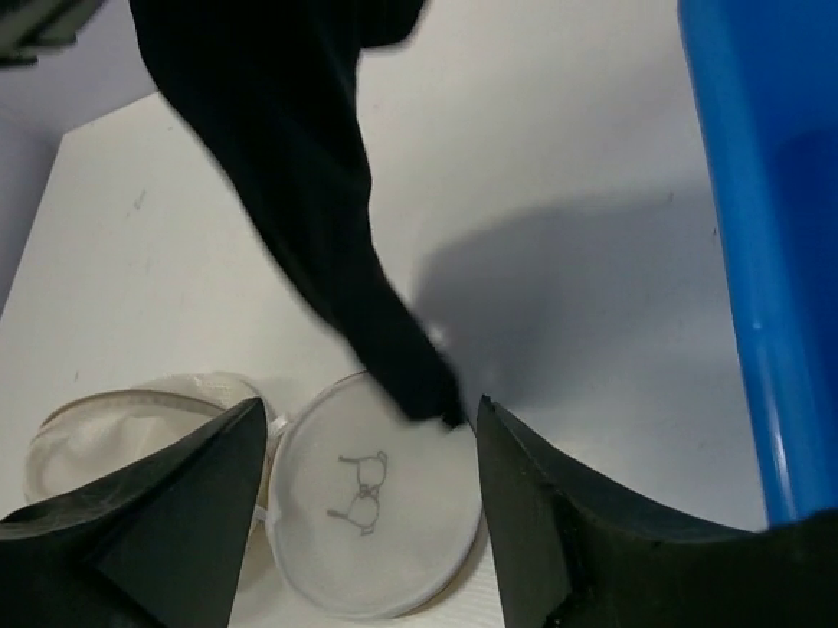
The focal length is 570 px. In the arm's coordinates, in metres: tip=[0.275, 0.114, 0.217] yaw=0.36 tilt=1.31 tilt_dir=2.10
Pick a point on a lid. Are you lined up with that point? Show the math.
Lid: at (375, 497)
Where the gripper would land, going straight down: (578, 498)
Error right in the image ≈ -0.134 m
Error up in the image ≈ 0.008 m
Image right, in the arm's axes = (cos(yaw), sin(yaw)) = (cos(0.36), sin(0.36)) = (0.936, 0.352)
Image up, in the arm's axes = (-sin(yaw), cos(yaw)) = (-0.352, 0.936)
Move = error right × image right + error up × image up = -0.134 × (0.936, 0.352) + 0.008 × (-0.352, 0.936) = (-0.128, -0.040) m
Goal = tip + move = (0.275, 0.114) + (-0.128, -0.040) = (0.147, 0.074) m
Distance to move = √((-0.128)² + (-0.040)²) = 0.134 m
Lined up (within 0.02 m)? 0.134 ≥ 0.02, so no
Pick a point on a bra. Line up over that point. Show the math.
Bra: at (307, 189)
Where the gripper would land, going straight down: (578, 498)
Error right in the image ≈ -0.042 m
Error up in the image ≈ 0.097 m
Image right, in the arm's axes = (cos(yaw), sin(yaw)) = (cos(0.36), sin(0.36)) = (0.936, 0.352)
Image up, in the arm's axes = (-sin(yaw), cos(yaw)) = (-0.352, 0.936)
Move = error right × image right + error up × image up = -0.042 × (0.936, 0.352) + 0.097 × (-0.352, 0.936) = (-0.073, 0.076) m
Goal = tip + move = (0.275, 0.114) + (-0.073, 0.076) = (0.202, 0.190) m
Distance to move = √((-0.073)² + 0.076²) = 0.105 m
Already lined up (within 0.02 m)? 0.105 ≥ 0.02, so no
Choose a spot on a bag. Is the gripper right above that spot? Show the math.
Bag: at (134, 434)
Where the gripper would land, going straight down: (578, 498)
Error right in the image ≈ -0.292 m
Error up in the image ≈ 0.052 m
Image right, in the arm's axes = (cos(yaw), sin(yaw)) = (cos(0.36), sin(0.36)) = (0.936, 0.352)
Image up, in the arm's axes = (-sin(yaw), cos(yaw)) = (-0.352, 0.936)
Move = error right × image right + error up × image up = -0.292 × (0.936, 0.352) + 0.052 × (-0.352, 0.936) = (-0.292, -0.054) m
Goal = tip + move = (0.275, 0.114) + (-0.292, -0.054) = (-0.017, 0.060) m
Distance to move = √((-0.292)² + (-0.054)²) = 0.297 m
Lined up (within 0.02 m)? 0.297 ≥ 0.02, so no
